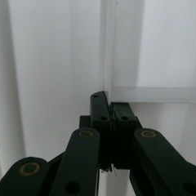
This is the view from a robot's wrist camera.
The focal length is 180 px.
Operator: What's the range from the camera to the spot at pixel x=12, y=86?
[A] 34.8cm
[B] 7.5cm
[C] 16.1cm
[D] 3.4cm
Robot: C
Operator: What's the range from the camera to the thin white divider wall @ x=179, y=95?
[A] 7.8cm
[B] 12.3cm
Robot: B
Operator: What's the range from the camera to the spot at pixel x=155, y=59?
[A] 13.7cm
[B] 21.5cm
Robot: A
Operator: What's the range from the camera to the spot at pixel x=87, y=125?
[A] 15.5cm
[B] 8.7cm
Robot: B
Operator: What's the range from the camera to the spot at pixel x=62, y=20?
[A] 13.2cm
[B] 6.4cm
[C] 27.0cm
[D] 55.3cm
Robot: A
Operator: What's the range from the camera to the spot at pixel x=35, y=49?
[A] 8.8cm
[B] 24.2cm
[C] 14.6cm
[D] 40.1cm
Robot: C
